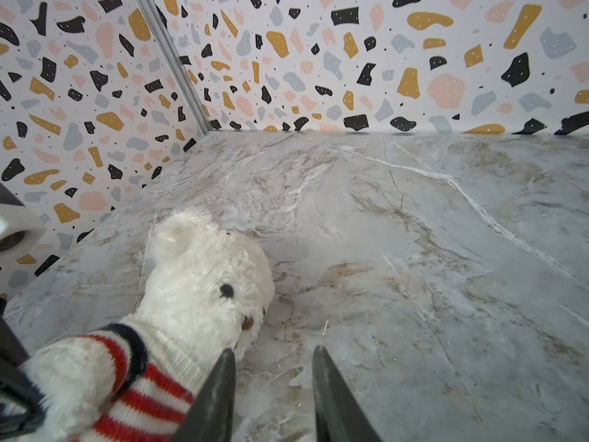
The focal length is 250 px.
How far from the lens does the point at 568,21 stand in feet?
1.173

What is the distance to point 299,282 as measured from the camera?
340 mm

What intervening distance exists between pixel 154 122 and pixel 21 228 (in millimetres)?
687

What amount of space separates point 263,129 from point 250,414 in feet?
2.173

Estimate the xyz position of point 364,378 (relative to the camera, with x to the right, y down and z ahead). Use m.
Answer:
(0.067, 0.143, 0.251)

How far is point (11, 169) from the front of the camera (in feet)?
1.600

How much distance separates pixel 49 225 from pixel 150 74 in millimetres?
463

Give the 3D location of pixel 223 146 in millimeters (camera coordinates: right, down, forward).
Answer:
(-207, -201, 700)

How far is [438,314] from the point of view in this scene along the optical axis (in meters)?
0.276

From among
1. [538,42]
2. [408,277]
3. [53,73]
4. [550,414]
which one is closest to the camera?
[550,414]

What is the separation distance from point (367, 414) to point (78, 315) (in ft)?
1.527

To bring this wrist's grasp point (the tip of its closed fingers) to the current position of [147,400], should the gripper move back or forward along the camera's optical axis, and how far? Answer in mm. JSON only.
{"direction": "forward", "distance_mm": 73}

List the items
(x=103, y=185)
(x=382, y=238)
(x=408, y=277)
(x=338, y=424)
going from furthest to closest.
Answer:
1. (x=103, y=185)
2. (x=382, y=238)
3. (x=408, y=277)
4. (x=338, y=424)

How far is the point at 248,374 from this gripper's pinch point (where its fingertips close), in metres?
0.217

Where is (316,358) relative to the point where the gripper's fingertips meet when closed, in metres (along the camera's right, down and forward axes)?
(0.017, -0.005, -0.008)

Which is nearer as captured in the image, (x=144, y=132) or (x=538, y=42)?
(x=538, y=42)

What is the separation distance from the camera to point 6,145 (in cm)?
47.7

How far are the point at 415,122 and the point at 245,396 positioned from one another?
1.771 ft

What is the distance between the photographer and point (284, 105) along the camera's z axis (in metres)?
0.654

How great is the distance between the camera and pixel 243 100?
70.7 cm

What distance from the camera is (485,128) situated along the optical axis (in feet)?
1.573

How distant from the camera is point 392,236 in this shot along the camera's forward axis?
0.355m

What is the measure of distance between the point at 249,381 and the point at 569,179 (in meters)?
0.461

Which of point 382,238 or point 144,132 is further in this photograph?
point 144,132

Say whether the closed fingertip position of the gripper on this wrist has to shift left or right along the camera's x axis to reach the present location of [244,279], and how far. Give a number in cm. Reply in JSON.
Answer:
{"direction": "left", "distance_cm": 3.6}

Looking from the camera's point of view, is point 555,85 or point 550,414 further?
point 555,85

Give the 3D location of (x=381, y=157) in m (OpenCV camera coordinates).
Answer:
(0.161, -0.113, 0.481)
